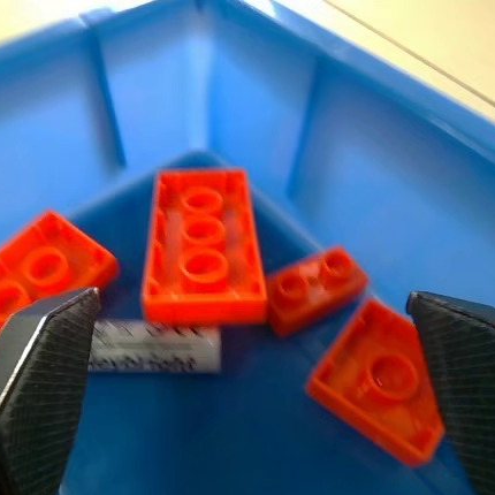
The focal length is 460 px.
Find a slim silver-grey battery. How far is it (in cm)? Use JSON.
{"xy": [126, 345], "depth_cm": 12.0}
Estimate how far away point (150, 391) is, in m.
0.121
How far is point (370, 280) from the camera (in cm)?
13.0
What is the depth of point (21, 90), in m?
0.128
